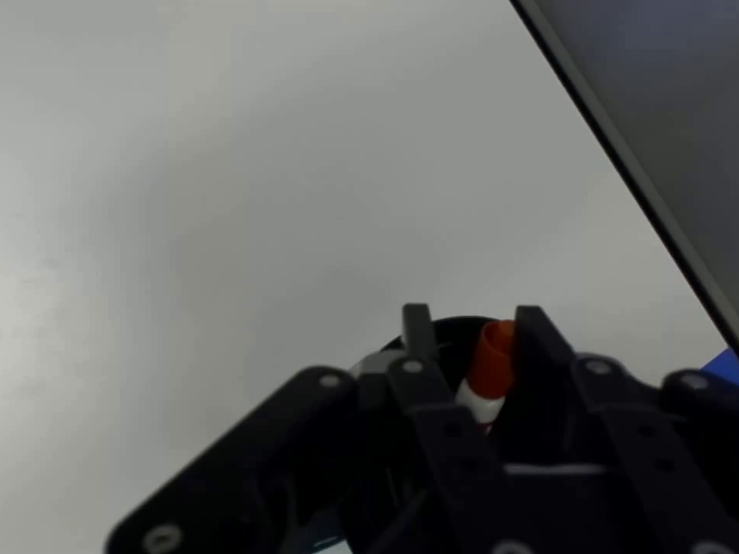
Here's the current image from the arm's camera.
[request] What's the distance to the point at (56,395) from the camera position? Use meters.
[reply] 0.259 m
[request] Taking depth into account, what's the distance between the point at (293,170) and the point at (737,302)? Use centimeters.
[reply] 111.5 cm
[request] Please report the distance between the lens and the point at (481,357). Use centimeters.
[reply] 19.8 cm
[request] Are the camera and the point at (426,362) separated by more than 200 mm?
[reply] no
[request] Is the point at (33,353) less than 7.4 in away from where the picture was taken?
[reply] no
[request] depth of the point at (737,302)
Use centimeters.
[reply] 110.8 cm
